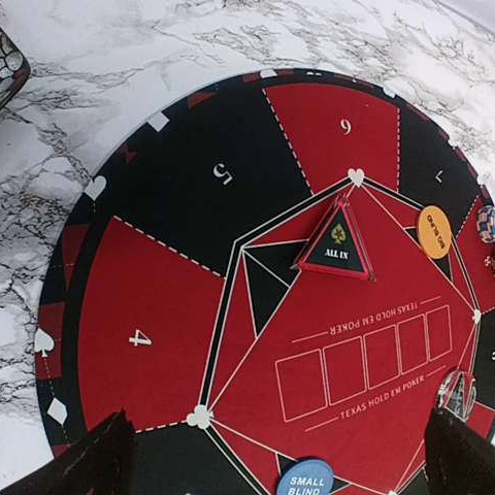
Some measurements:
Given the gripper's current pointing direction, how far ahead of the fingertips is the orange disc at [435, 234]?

22.0 cm.

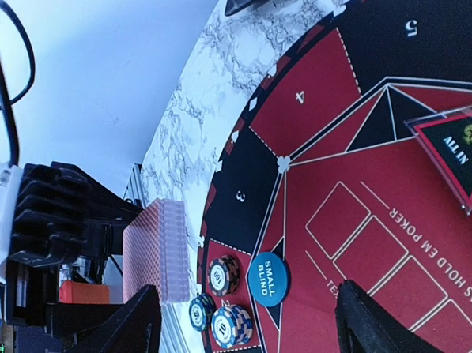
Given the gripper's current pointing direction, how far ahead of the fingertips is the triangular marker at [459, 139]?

5.3 cm.

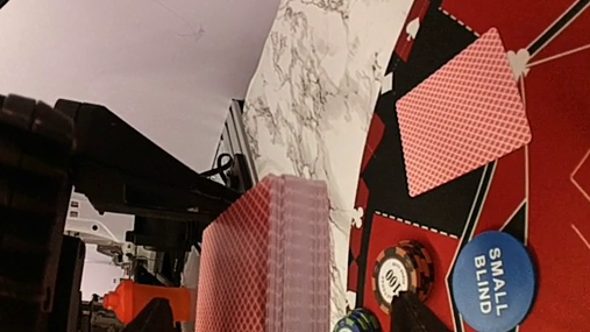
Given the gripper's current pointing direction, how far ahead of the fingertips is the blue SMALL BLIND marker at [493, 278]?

4.3 cm.

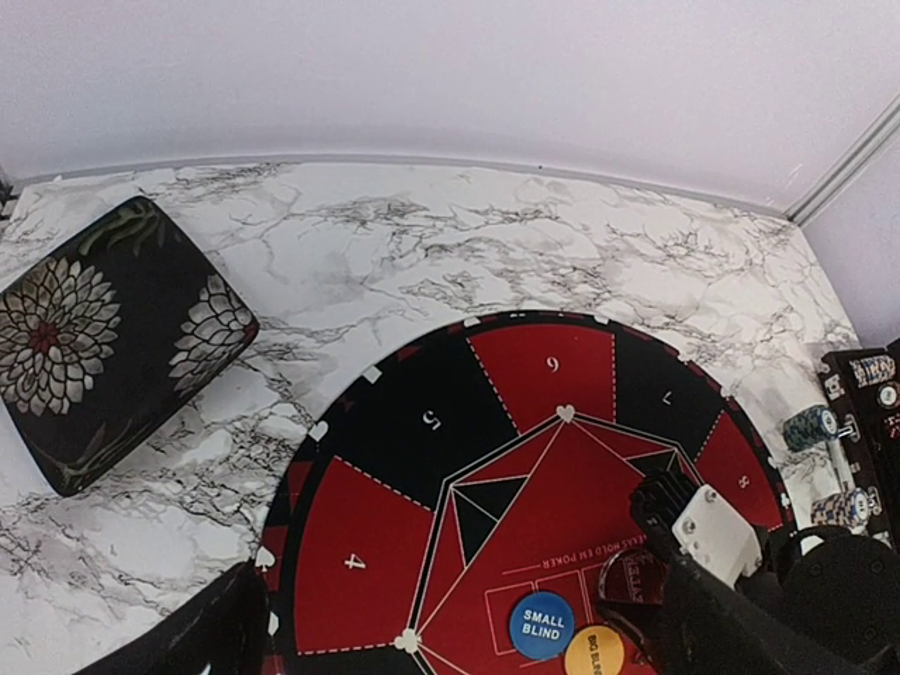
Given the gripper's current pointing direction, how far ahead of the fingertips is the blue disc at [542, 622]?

11.8 cm.

